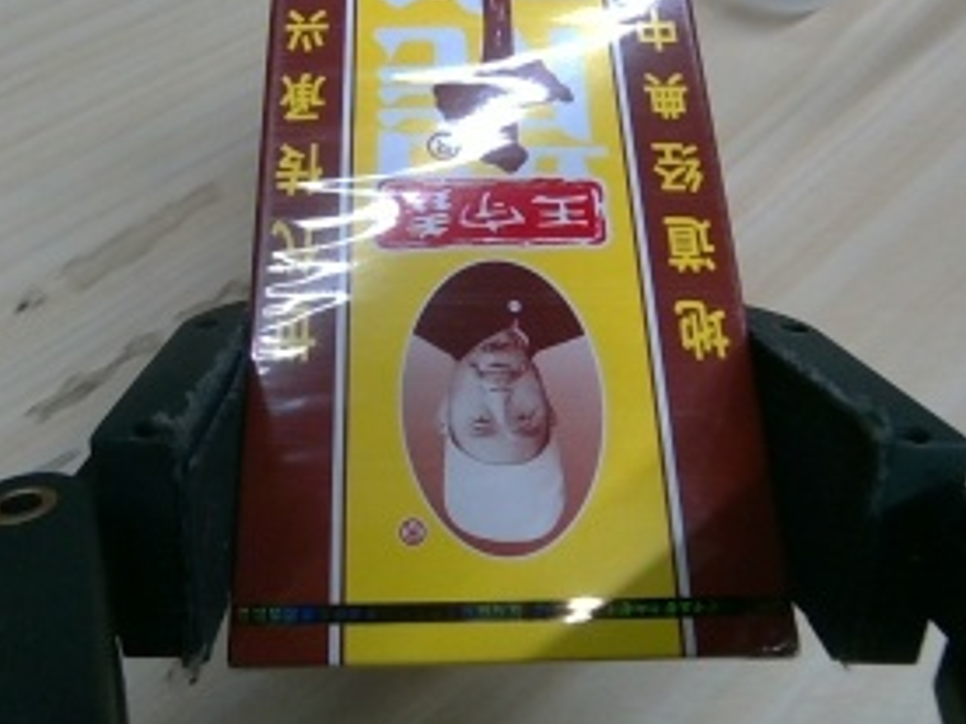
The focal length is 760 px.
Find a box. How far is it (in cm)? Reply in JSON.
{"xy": [509, 508], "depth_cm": 7.1}
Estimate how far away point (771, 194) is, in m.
0.186
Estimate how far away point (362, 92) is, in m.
0.087
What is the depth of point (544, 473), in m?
0.072
